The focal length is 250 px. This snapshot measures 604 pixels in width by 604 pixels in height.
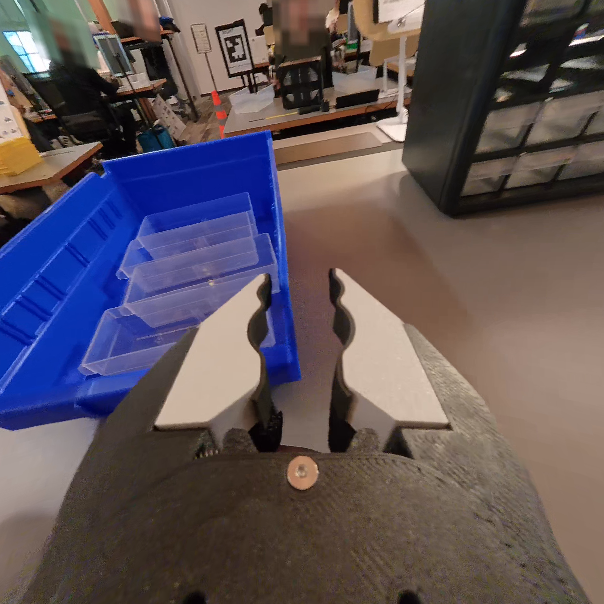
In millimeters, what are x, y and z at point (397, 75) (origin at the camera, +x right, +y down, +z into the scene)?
(618, -1465, 1636)

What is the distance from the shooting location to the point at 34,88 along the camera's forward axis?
2589 mm

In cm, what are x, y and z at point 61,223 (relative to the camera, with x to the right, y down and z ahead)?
(-22.5, -7.3, 23.6)

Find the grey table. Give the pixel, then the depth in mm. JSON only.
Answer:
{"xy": [424, 277], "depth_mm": 255}

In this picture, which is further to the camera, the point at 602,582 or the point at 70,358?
the point at 70,358

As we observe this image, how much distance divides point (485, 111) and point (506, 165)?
2.79 inches

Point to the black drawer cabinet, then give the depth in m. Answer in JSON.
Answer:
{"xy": [509, 107], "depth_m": 0.240}

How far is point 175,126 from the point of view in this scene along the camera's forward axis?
348.1 cm

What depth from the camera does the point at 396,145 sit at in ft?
1.633

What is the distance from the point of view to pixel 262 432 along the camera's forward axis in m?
0.173

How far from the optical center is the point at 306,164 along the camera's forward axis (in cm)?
49.4

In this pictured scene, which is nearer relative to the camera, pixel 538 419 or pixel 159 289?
pixel 538 419

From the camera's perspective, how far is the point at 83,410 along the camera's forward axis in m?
0.151

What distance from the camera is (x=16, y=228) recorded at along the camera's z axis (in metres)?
1.549

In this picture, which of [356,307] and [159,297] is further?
[159,297]

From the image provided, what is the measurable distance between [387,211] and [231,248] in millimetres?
215

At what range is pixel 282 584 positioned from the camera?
3.8 centimetres

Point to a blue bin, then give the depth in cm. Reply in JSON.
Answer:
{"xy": [65, 293], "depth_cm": 22.3}

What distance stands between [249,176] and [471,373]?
33.1 centimetres

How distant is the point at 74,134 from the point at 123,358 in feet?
13.799
